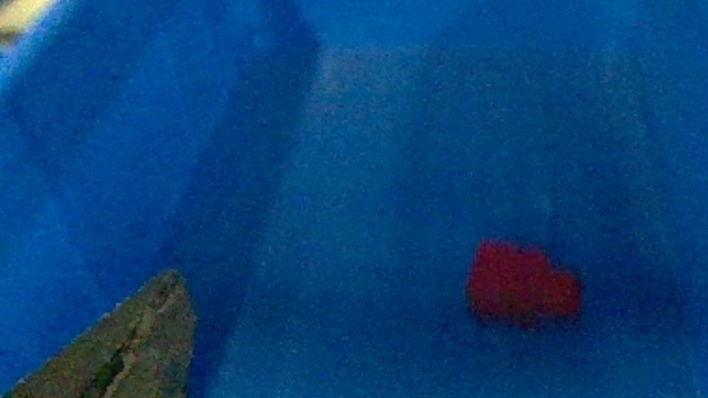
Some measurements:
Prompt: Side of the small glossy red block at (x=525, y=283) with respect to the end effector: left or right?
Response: right

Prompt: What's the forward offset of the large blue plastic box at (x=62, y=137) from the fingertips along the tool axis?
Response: 0.209 metres

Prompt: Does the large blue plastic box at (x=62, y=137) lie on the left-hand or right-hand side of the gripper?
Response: left

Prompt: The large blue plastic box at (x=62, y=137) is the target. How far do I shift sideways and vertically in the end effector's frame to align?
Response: 0.173 metres left, 0.097 metres down

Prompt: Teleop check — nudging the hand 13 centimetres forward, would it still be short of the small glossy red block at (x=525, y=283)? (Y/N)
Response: Y

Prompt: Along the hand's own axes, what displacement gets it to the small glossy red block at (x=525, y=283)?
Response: 0.041 metres right, 0.197 metres down, 0.230 metres forward

